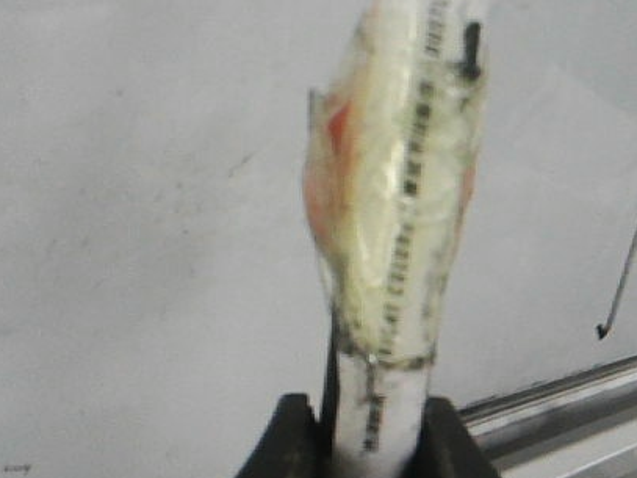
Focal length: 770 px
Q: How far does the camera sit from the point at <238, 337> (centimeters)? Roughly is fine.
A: 18 centimeters
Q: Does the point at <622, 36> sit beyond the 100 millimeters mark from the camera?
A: yes
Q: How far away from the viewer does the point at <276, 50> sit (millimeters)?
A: 151 millimeters
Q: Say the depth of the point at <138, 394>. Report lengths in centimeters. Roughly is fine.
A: 18 centimeters
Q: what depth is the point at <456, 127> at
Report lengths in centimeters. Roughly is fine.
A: 9 centimeters
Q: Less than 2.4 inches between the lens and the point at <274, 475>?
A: no
